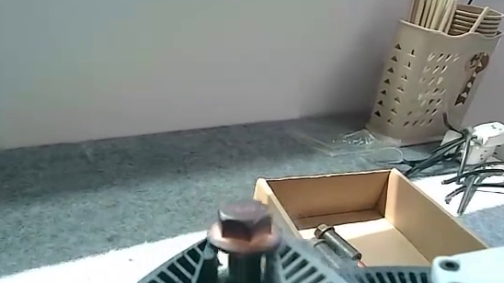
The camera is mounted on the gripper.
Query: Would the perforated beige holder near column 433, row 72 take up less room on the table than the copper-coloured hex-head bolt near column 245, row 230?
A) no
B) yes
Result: A
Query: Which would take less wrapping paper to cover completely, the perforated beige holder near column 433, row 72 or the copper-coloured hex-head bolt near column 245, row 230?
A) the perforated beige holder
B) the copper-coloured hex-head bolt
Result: B
